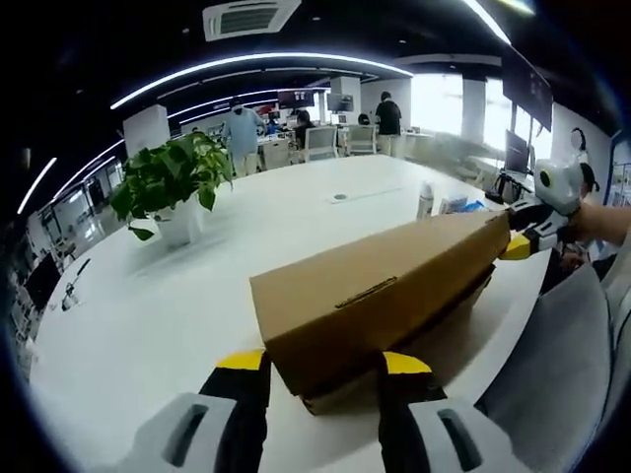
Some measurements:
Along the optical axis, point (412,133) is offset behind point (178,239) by 128.3 inches.
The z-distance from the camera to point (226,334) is 10.6 inches.
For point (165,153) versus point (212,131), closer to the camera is point (165,153).
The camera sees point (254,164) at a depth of 98.5 inches.
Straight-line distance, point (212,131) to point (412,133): 217.1 inches.
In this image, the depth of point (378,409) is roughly 7.1 inches.
